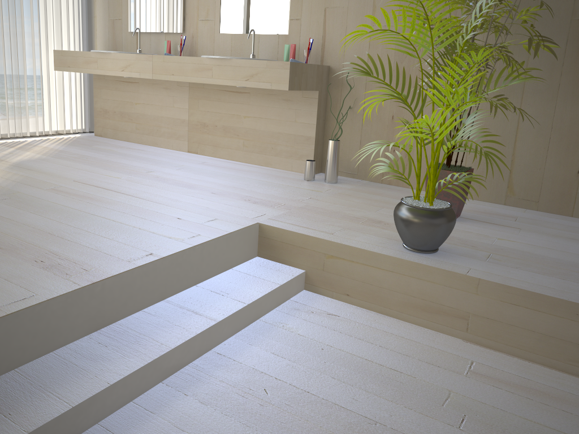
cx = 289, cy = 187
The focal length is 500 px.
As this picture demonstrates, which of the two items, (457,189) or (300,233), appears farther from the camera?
(300,233)

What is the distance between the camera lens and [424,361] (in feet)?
5.84

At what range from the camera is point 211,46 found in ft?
13.4

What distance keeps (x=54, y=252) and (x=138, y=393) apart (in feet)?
2.21

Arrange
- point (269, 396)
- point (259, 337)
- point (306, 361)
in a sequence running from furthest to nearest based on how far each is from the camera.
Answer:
point (259, 337), point (306, 361), point (269, 396)

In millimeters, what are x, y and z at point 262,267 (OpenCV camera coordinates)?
(-123, 368, 2298)

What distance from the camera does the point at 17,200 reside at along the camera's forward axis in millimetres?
2486

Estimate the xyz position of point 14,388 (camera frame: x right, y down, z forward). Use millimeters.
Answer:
(-738, 542, 1346)

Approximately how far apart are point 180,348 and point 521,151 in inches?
91.3

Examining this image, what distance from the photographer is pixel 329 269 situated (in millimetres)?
2217

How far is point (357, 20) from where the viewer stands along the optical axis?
133 inches

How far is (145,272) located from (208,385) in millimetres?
474

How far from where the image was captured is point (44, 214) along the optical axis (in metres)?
2.30

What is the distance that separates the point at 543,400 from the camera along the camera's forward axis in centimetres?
160

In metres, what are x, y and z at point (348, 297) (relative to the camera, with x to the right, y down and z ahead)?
(0.26, 0.48, 2.19)

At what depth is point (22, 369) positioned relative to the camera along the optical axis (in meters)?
1.43

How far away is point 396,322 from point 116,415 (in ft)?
3.70

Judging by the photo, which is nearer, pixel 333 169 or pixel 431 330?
pixel 431 330

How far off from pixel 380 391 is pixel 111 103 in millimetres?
3863

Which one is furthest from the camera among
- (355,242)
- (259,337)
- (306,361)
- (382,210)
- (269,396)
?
(382,210)

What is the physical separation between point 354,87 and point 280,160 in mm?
753

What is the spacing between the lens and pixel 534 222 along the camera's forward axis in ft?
8.91

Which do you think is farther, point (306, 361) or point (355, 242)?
point (355, 242)
